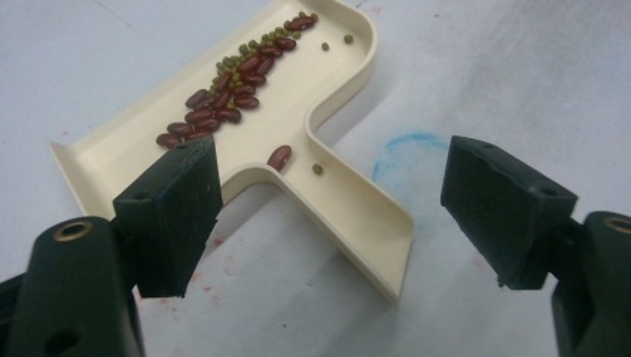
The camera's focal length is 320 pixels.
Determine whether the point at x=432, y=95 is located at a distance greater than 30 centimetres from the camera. No.
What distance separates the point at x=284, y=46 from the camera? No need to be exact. 20 centimetres.
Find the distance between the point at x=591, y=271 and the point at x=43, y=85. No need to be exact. 30 centimetres.
